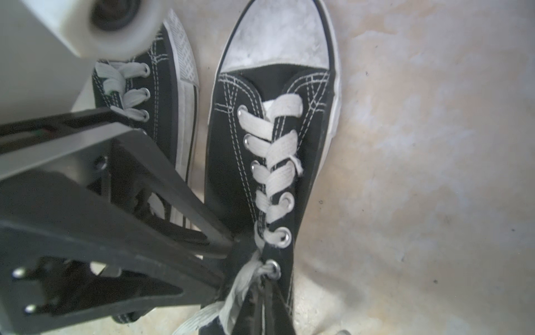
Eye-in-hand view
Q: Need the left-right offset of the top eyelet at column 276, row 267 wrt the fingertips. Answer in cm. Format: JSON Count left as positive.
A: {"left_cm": -0.5}
